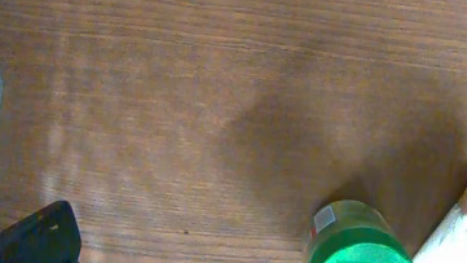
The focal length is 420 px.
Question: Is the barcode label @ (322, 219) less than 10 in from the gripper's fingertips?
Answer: yep

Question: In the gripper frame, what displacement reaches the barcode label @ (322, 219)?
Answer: right: 1.0 in, then down: 5.7 in, then forward: 5.7 in

